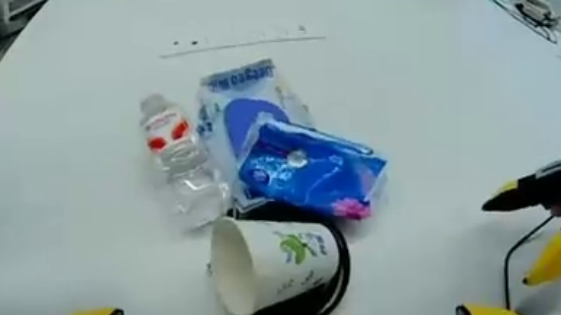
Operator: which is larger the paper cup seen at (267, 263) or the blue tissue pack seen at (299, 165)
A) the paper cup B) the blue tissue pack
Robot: B
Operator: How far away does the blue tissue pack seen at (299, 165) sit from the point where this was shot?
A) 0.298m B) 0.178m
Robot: A
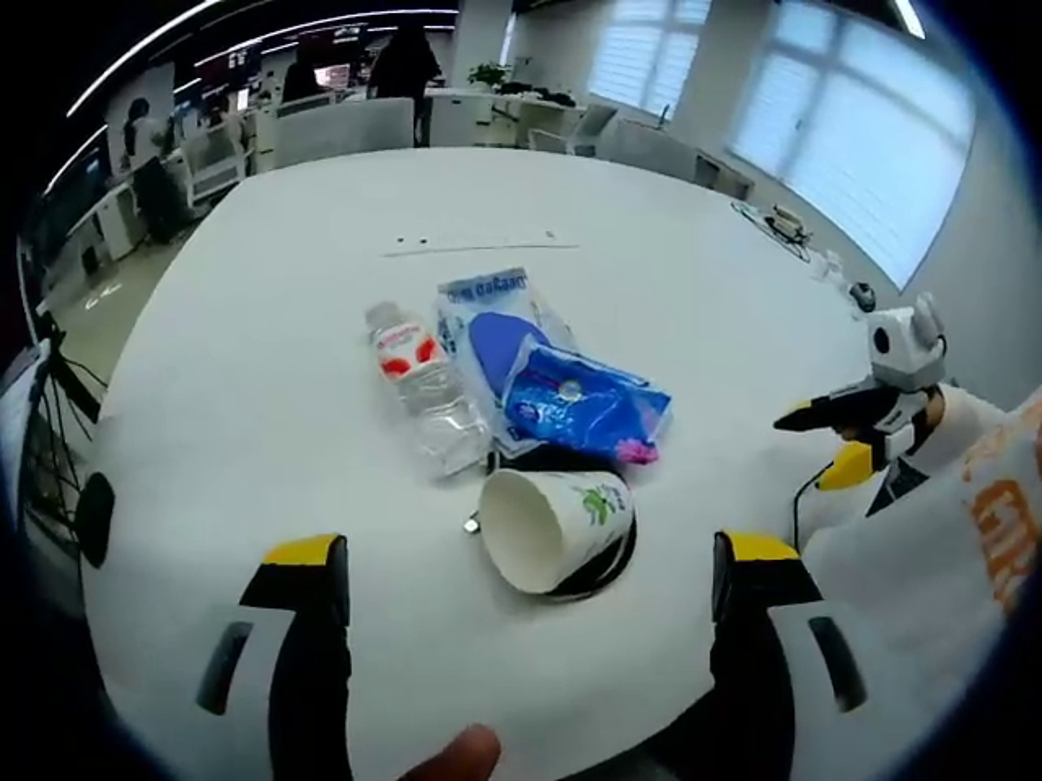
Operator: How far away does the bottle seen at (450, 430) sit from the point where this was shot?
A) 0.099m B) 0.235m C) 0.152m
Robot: B
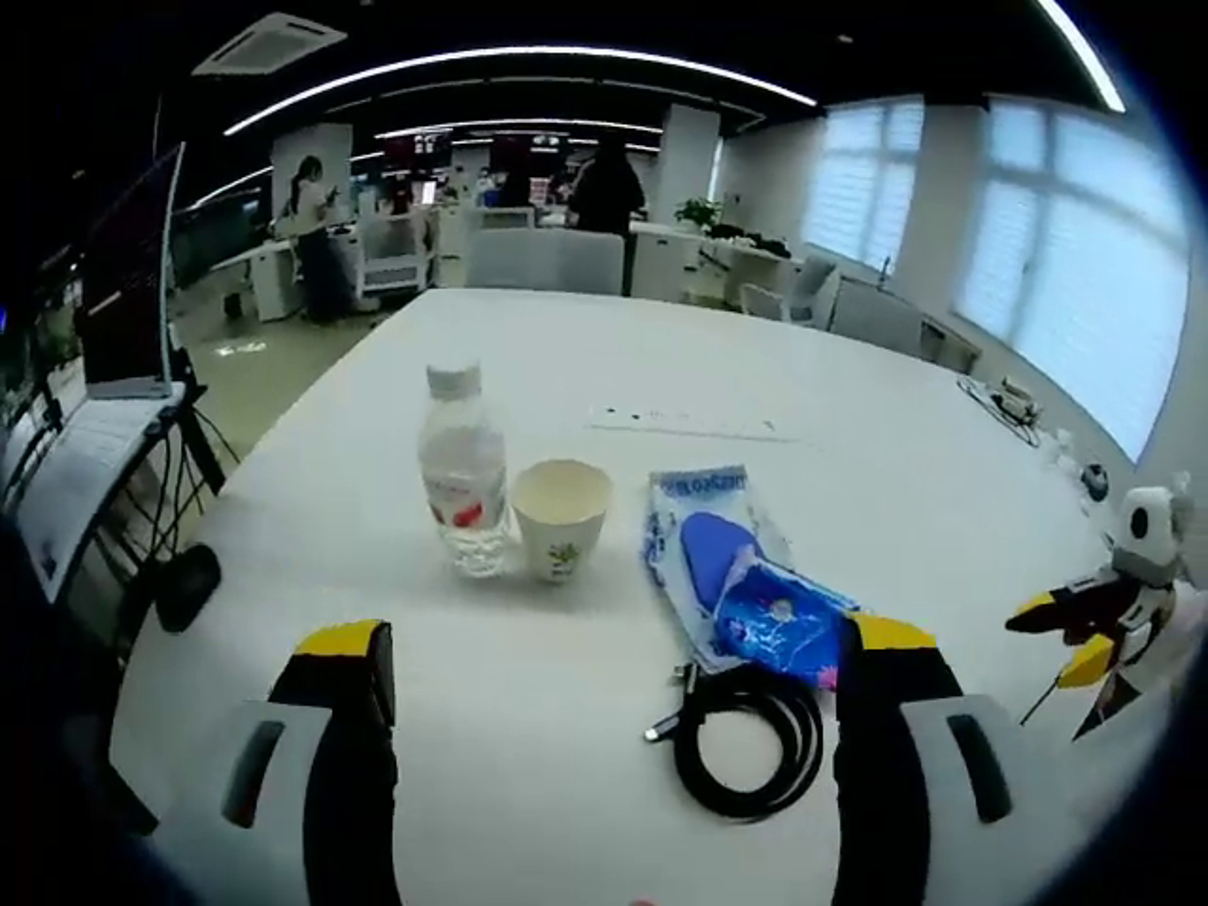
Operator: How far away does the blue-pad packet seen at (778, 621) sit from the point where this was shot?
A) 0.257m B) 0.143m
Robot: A
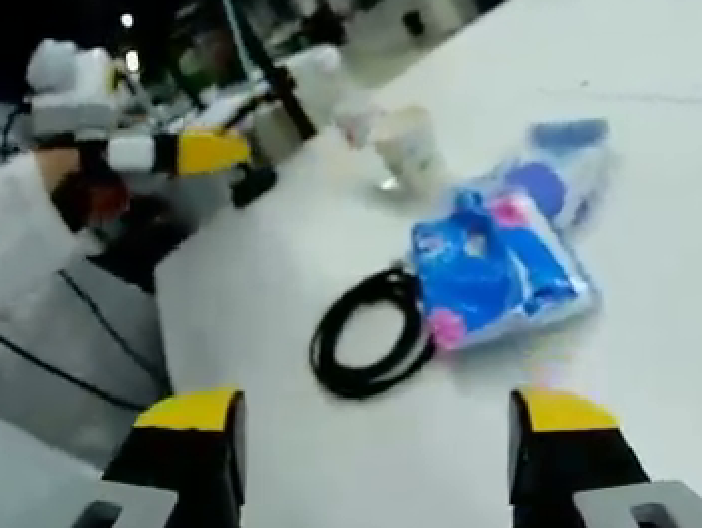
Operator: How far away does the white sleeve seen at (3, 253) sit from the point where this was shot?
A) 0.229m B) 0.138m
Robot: A
